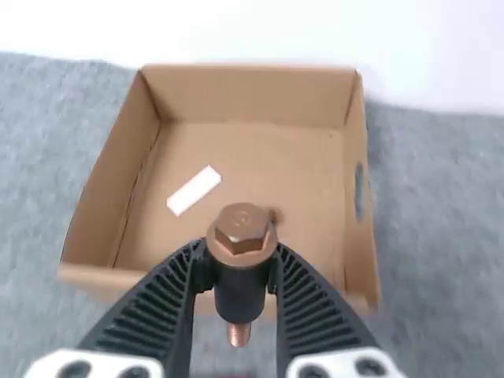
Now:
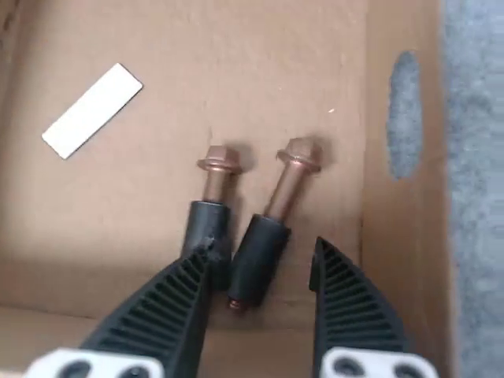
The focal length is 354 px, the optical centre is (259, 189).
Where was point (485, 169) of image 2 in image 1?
[415, 224]
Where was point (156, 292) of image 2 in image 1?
on the gripper
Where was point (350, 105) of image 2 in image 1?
[336, 190]
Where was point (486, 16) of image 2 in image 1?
[410, 145]
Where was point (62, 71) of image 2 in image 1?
[178, 171]
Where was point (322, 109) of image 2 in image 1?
[320, 191]
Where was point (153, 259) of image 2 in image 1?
hidden
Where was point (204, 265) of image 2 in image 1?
on the gripper
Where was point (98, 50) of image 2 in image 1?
[198, 161]
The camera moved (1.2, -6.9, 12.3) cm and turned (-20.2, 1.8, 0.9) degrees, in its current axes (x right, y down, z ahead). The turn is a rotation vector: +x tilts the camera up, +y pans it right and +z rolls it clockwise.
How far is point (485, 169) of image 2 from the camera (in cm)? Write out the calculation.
Match in image 1: (415, 224)
Lens distortion: small
With the camera's turn undone = (415, 224) rotated by (20.2, -1.8, -0.9) degrees = (406, 95)
Disparity in x = 406 - 485 = -79 px
Pixels from centre = 406 - 259 = 147 px
Depth = (focal length · move right - pixels from centre · move ahead) / disparity = (354 · 1.2 - 147 · 12.3) / (-79) = (424.8 - 1808.1) / (-79) = -1383.3 / (-79) = 17.5 cm
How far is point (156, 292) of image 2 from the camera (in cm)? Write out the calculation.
Match in image 1: it moves with the camera, so can't triangulate
Depth ≈ 9.6 cm
